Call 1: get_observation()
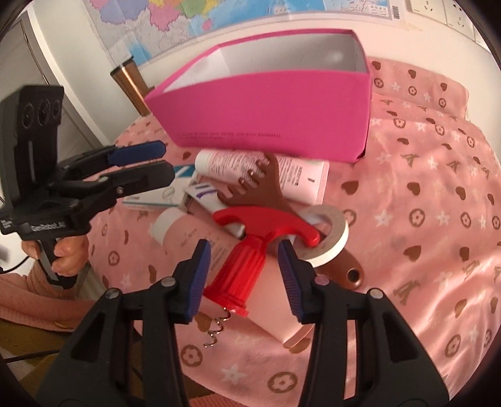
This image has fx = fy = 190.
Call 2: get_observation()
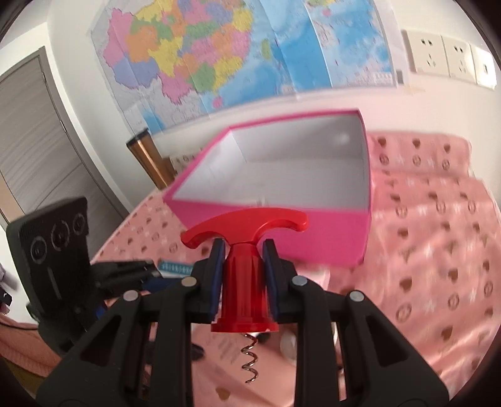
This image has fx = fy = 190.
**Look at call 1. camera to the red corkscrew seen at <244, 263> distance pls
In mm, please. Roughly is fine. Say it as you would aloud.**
one hundred thirteen millimetres

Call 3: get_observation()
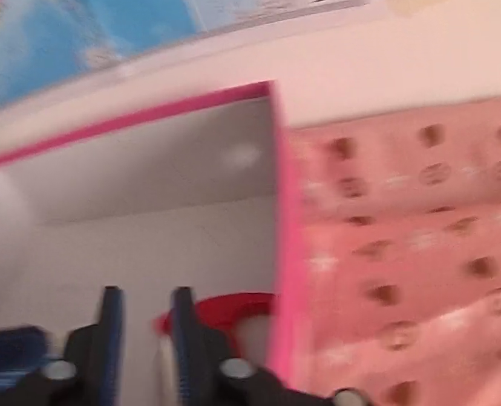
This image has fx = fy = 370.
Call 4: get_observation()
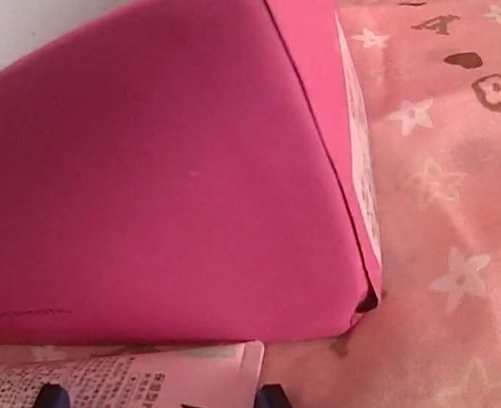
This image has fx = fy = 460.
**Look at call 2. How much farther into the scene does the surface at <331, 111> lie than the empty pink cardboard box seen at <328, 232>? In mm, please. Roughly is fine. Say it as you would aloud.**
one hundred twenty-eight millimetres

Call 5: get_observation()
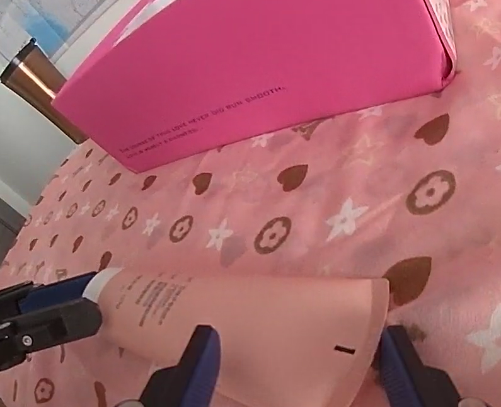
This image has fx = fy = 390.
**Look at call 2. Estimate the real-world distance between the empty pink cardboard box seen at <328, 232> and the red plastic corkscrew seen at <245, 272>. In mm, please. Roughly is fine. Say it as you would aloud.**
one hundred ten millimetres

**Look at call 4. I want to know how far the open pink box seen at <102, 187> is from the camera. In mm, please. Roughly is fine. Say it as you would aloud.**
eighty-five millimetres

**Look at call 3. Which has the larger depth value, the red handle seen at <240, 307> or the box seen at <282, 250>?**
the red handle

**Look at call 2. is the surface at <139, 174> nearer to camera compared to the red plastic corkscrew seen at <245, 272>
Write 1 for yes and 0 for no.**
0

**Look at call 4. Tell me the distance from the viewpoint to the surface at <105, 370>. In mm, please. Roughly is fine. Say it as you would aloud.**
one hundred twenty-six millimetres

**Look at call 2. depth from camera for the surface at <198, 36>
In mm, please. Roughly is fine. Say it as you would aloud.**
three hundred twenty-one millimetres

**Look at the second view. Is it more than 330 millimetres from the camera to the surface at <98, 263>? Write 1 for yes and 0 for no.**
0

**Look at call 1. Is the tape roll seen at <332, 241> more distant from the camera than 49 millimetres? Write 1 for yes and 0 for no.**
1

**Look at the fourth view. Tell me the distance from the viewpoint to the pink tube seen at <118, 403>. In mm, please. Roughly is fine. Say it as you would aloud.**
one hundred fifteen millimetres

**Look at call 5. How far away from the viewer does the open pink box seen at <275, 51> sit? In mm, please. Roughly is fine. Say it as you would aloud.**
one hundred ninety-four millimetres

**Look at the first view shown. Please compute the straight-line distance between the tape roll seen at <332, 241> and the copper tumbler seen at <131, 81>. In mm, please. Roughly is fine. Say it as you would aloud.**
five hundred ninety-seven millimetres

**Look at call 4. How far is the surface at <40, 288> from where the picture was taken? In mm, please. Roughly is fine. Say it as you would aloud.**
one hundred twenty-two millimetres

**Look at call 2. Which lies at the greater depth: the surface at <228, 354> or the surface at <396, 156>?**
the surface at <396, 156>

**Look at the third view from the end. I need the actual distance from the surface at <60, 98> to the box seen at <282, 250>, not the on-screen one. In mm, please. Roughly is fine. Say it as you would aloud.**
two hundred seventy-five millimetres

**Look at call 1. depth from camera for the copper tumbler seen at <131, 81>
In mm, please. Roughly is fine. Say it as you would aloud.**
four hundred ten millimetres

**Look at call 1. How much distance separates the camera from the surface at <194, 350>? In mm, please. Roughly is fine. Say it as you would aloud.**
one hundred twenty-one millimetres

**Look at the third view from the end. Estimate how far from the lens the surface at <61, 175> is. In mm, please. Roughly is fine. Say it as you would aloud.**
three hundred twenty-one millimetres

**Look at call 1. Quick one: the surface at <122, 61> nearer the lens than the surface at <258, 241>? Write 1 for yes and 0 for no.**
0

